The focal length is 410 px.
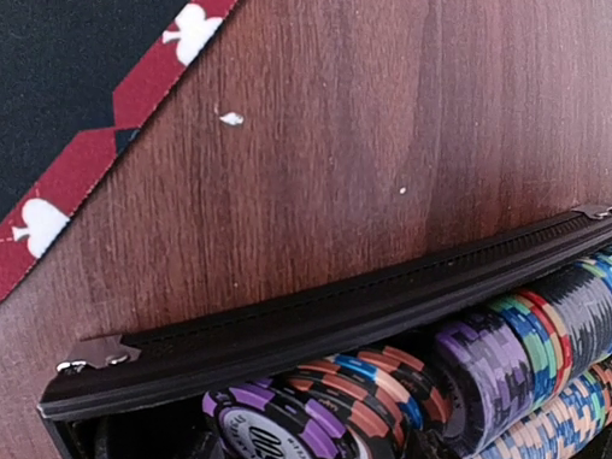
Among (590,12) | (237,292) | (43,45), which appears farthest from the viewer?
(590,12)

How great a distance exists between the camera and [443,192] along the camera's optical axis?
12.4 centimetres

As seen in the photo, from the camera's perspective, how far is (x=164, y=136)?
94mm

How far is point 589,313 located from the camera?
0.10 m

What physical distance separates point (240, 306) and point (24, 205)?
0.203 feet

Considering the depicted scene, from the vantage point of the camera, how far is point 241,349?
8.0 cm

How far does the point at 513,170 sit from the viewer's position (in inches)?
5.24

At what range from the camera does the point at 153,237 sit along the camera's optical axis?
9.7 centimetres

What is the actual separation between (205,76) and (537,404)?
0.414ft

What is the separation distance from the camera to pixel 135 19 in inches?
3.28

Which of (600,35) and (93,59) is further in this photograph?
(600,35)

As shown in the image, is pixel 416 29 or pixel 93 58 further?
pixel 416 29

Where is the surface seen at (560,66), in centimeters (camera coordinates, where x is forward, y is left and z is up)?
(13.5, -10.3, 6.6)

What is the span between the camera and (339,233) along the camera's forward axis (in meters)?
0.11

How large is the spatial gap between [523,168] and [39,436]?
18.5 centimetres

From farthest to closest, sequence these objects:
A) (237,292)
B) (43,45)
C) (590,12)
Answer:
(590,12)
(237,292)
(43,45)

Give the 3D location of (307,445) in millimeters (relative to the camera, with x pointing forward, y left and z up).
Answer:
(81, 0, -47)

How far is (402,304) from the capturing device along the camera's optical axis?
0.09 m

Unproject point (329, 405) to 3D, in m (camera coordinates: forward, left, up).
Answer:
(0.081, -0.005, -0.037)

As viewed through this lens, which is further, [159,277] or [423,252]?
[423,252]

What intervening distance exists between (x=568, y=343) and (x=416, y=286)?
1.94 inches

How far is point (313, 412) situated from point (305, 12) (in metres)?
0.10

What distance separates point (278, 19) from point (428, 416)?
0.11 meters
